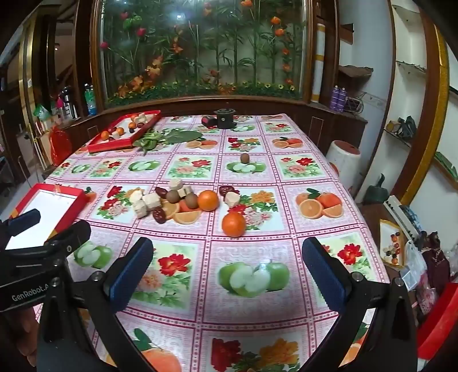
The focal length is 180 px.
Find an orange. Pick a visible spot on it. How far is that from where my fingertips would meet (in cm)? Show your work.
Where the fingertips would meet: pixel (228, 237), depth: about 12.9 cm
Orange: pixel (234, 224), depth: about 21.4 cm
Ahead = object depth - fingertip depth = 21.4 - 12.9 = 8.5 cm
Right of the fingertips: about 0.8 cm
Down from the fingertips: about 0.7 cm
Straight-line distance = sqrt(ahead^2 + right^2 + down^2) = sqrt(8.5^2 + 0.8^2 + 0.7^2) = 8.6 cm
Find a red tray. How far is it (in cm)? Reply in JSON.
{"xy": [96, 146], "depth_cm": 42.5}
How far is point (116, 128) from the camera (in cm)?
55.4
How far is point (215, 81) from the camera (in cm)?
111.8
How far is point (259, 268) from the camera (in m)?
0.19
